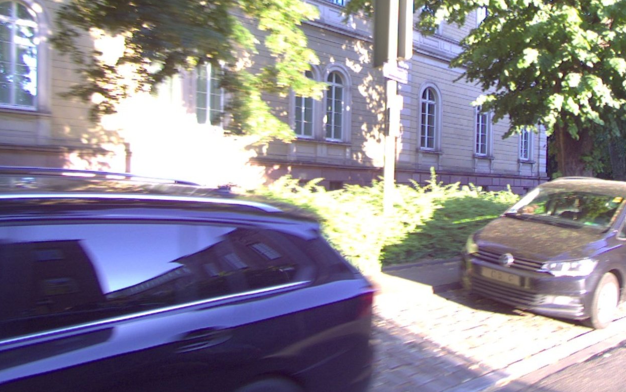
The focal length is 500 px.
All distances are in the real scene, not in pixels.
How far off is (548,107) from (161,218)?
11.6 metres

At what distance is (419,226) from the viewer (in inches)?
313

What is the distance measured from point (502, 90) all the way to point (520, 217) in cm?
982

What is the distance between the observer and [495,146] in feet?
100

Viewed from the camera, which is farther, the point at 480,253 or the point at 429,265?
the point at 429,265

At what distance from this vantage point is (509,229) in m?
5.99

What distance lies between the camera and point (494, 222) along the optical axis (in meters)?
6.34

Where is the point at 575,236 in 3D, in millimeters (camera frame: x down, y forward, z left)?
(450, 5526, -3036)

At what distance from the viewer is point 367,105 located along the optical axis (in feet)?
81.2

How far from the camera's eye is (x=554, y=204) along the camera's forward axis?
24.3 ft

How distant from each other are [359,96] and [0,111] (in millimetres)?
14477

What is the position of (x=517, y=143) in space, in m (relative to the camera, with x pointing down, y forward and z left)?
(-3.37, 32.13, -13.65)

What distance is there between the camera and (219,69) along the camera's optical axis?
7596 mm

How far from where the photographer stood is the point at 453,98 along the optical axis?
27.9 meters

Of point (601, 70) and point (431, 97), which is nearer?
point (601, 70)

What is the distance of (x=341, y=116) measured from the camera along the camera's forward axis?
952 inches

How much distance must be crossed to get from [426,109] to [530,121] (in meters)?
14.5

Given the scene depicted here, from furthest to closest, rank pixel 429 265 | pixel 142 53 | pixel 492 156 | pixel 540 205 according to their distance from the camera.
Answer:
pixel 492 156
pixel 429 265
pixel 540 205
pixel 142 53

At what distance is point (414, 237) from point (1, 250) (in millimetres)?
6606

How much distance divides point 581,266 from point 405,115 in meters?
20.9

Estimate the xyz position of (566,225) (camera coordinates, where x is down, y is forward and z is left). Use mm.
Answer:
(341, 5788, -3071)

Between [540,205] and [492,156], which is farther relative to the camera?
[492,156]

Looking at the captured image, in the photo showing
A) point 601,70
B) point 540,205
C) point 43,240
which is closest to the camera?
point 43,240
